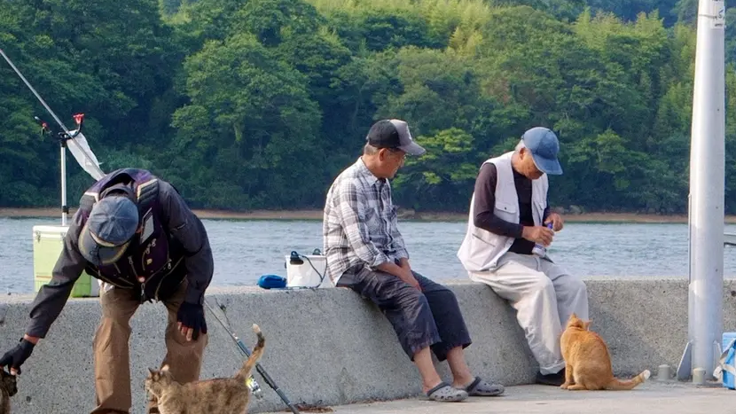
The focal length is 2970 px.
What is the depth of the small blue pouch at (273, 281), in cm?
1575.0
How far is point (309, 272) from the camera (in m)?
16.00
